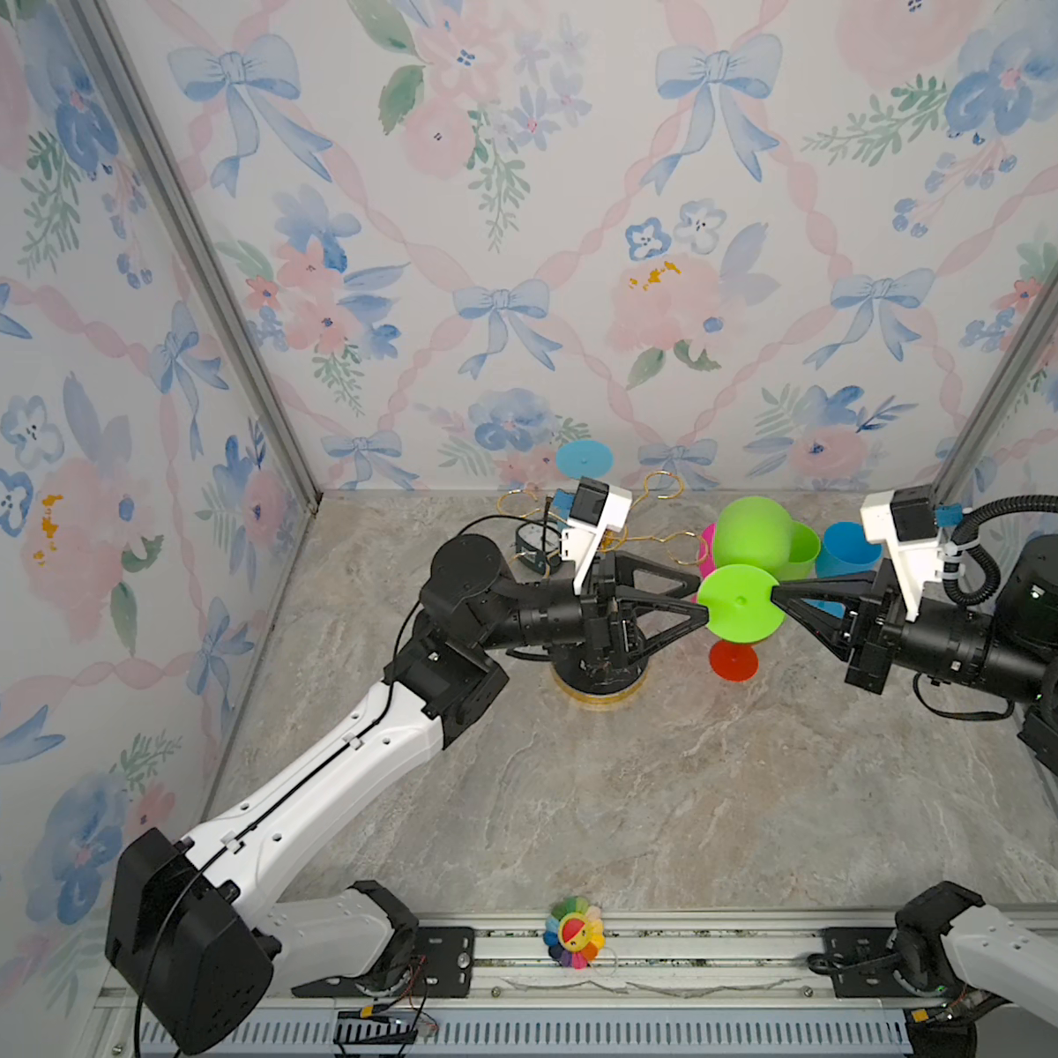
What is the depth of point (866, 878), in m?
0.822
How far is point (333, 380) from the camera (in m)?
1.077
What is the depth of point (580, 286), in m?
0.960
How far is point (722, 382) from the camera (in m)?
1.089
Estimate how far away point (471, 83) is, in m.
0.775
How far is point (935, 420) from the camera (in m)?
1.141
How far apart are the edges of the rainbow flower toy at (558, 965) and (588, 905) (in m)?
0.070
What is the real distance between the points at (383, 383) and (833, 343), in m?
0.723
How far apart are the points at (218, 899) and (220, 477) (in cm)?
75.1
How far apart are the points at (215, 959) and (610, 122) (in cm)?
91.6
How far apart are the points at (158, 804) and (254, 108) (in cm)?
86.1
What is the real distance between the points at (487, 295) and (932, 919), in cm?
95.7
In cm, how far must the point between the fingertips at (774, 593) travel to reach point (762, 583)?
1.5
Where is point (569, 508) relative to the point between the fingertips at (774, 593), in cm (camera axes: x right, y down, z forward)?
-17.1, -7.1, -1.3
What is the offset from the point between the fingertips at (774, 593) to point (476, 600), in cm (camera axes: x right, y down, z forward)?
-23.9, 0.2, -6.4
